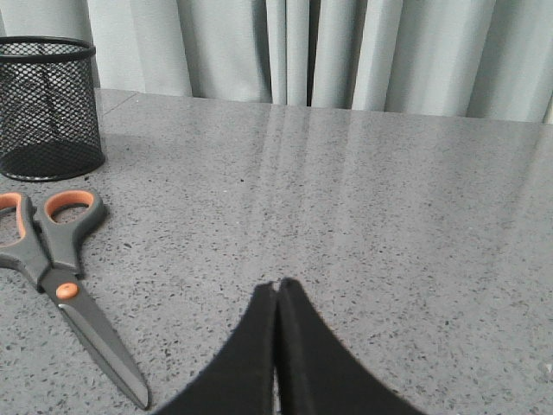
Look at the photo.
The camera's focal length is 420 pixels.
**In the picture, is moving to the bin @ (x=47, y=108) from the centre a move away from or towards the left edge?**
towards

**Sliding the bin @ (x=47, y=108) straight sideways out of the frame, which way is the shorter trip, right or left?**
left

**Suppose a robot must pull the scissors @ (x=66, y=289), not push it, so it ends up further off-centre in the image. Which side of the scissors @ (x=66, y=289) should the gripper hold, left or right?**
left

